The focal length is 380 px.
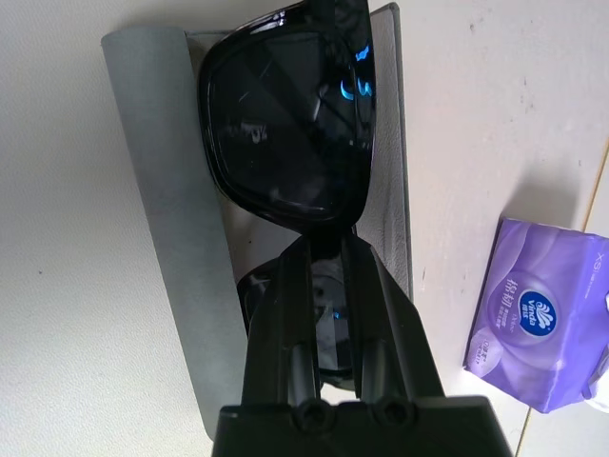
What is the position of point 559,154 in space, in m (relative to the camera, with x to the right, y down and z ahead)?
(0.217, -0.062, 0.312)

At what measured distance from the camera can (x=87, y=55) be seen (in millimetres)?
128

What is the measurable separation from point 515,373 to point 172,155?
0.258 m

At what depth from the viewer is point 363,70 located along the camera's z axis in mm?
106

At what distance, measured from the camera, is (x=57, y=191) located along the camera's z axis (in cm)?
13.1

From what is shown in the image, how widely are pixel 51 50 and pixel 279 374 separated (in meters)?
0.128

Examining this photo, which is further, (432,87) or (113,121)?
(432,87)

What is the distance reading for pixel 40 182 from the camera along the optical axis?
0.418 ft

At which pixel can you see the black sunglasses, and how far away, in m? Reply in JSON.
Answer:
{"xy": [286, 123], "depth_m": 0.112}

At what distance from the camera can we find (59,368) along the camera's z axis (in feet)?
0.460

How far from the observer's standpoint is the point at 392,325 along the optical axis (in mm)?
87

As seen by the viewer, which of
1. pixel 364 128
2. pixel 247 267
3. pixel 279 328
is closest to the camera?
pixel 279 328

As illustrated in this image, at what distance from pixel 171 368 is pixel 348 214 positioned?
0.354 ft

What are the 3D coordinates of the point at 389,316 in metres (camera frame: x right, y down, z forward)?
(0.021, 0.021, 0.090)

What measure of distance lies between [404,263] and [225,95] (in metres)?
0.097

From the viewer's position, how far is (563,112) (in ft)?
0.996

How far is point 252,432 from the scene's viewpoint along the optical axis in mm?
58

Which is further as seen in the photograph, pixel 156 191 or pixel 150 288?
pixel 150 288
